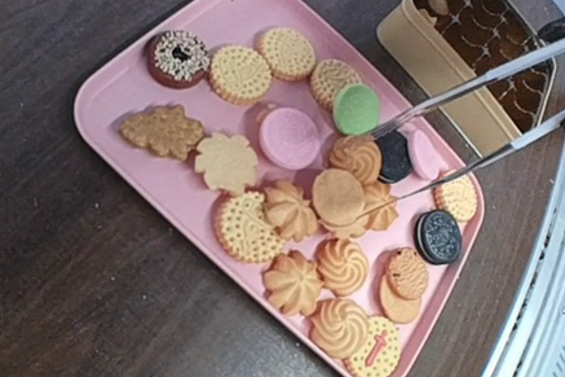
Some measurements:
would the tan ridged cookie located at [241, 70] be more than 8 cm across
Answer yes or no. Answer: no
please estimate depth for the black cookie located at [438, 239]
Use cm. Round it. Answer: about 32 cm
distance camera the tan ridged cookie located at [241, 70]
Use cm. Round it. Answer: about 31 cm
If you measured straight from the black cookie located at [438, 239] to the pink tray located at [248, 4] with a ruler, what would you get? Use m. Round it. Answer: about 0.25 m
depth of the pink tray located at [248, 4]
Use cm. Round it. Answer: about 35 cm
